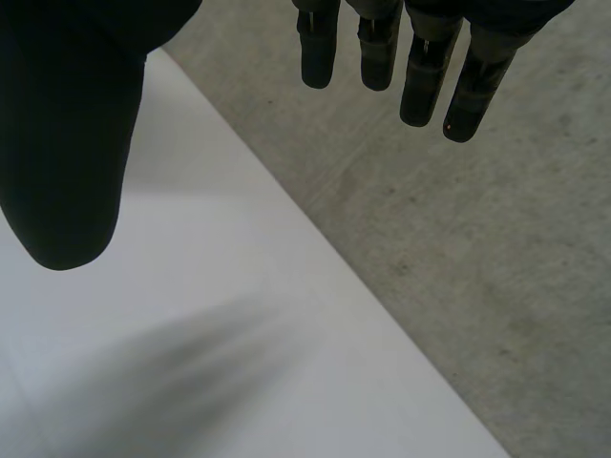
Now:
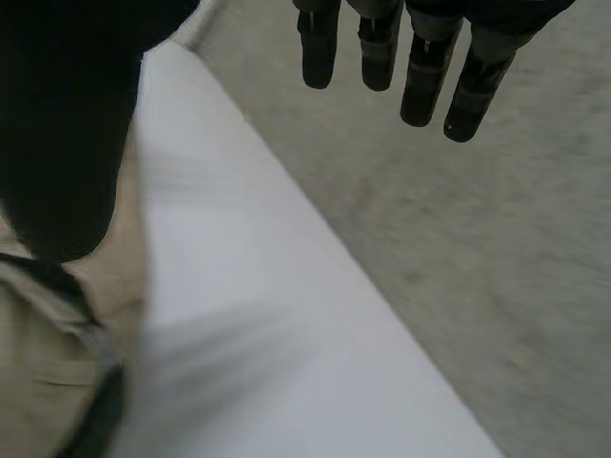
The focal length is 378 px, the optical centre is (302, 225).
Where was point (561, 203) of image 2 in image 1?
[548, 185]
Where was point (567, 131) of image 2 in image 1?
[550, 111]
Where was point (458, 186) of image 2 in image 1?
[443, 173]
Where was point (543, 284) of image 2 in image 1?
[533, 269]
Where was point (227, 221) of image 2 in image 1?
[204, 219]
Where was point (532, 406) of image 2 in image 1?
[527, 394]
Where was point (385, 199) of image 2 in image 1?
[368, 190]
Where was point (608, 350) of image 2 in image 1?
[601, 332]
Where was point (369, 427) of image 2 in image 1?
[366, 429]
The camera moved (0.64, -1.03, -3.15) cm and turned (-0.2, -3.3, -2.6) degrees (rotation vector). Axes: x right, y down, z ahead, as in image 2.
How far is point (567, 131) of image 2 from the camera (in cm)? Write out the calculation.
Same point in image 1: (550, 111)
Lens distortion: small
With the camera's turn undone = (550, 111) rotated by (0.2, 3.3, 2.6) degrees = (588, 117)
Parallax in x = 588 - 567 = 21 px
Pixels from centre = 588 - 302 = 286 px
Depth = (focal length · move right - pixels from centre · move ahead) / parallax = (378 · 0.64 - 286 · (-3.15)) / 21 = (241.92 - (-900.9)) / 21 = 1142.82 / 21 = 54.4 cm
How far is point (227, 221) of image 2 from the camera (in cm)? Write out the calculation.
Same point in image 1: (204, 219)
Lens distortion: small
With the camera's turn undone = (204, 219) rotated by (0.2, 3.3, 2.6) degrees = (227, 214)
Parallax in y = 214 - 221 = -7 px, too small to triangulate
Depth by eye ≈ 59.6 cm
